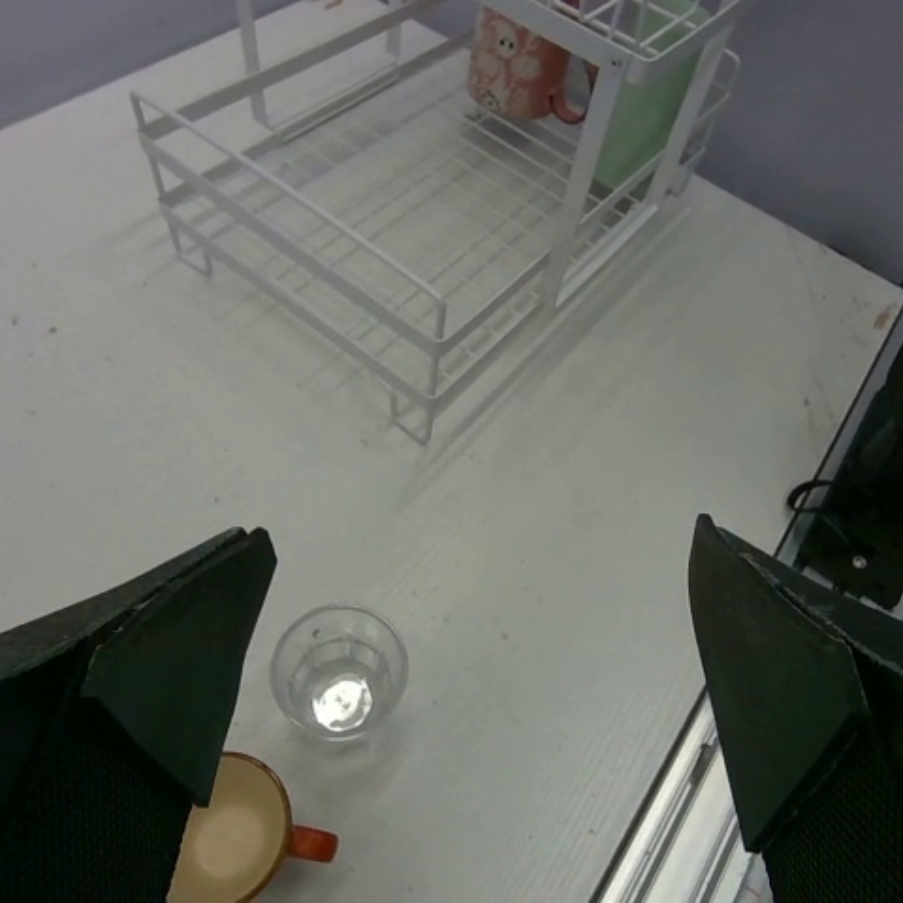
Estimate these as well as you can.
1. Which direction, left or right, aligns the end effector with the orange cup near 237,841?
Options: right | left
left
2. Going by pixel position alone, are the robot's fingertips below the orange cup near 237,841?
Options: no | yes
no
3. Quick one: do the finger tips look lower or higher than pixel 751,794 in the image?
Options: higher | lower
higher
